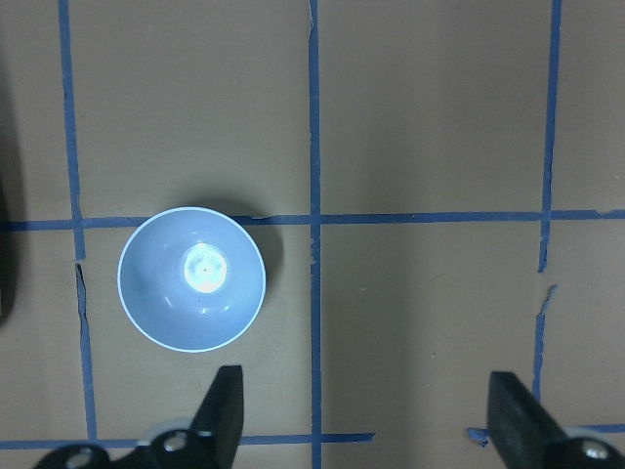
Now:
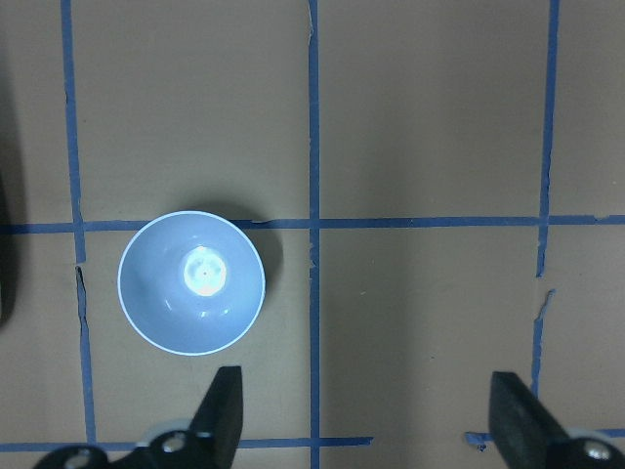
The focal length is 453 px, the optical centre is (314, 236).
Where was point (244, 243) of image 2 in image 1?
[244, 239]
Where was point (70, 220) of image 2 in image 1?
[69, 217]
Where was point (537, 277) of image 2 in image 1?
[539, 272]
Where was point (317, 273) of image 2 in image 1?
[319, 269]
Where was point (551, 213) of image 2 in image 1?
[553, 208]
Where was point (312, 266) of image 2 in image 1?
[314, 262]
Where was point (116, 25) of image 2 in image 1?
[114, 20]
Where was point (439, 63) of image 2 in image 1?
[441, 56]
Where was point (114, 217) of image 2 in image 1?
[114, 213]
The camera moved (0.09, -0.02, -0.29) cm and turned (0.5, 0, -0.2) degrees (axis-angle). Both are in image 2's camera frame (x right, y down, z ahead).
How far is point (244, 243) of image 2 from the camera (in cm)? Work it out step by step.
Match in image 1: (244, 239)
Lens distortion: small
Corrected for the turn = (244, 239) rotated by (-0.5, 0, 0.2) degrees = (244, 243)
Parallax in x = 244 − 244 = 0 px, too small to triangulate
Estimated depth ≈ 42.7 cm
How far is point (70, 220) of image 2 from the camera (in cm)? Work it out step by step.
Match in image 1: (69, 217)
Lens distortion: small
Corrected for the turn = (69, 217) rotated by (-0.5, 0, 0.2) degrees = (69, 220)
Parallax in x = 69 − 70 = -1 px, too small to triangulate
Estimated depth ≈ 46.6 cm
